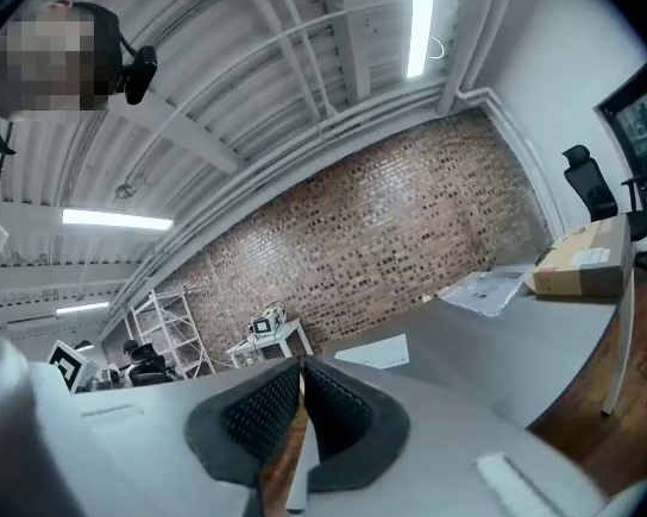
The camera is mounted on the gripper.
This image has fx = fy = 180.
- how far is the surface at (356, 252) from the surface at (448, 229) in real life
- Best guess: 1.14 m.
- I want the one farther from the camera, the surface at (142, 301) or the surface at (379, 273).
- Farther: the surface at (142, 301)
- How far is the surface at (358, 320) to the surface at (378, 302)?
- Around 0.33 m, point to point.
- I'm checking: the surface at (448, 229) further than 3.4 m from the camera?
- No
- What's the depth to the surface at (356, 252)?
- Roughly 2.12 m.
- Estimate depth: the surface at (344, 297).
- Somewhere near 2.13 m.
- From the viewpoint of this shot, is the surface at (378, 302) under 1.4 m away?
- No
